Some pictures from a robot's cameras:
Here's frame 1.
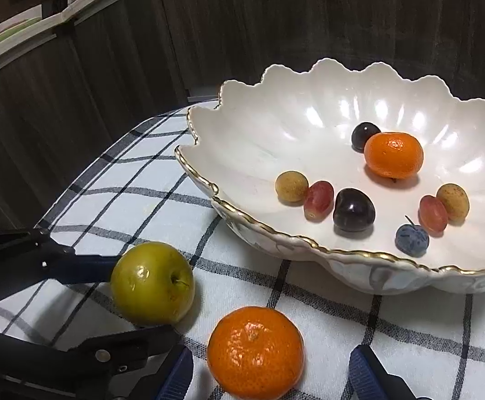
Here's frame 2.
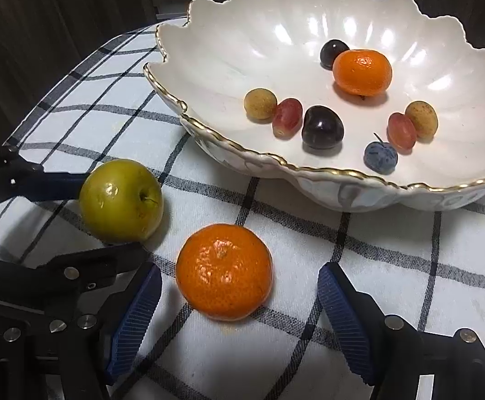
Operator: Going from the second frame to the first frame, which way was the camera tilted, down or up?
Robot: Up
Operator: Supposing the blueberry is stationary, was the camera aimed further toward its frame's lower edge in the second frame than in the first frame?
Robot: Yes
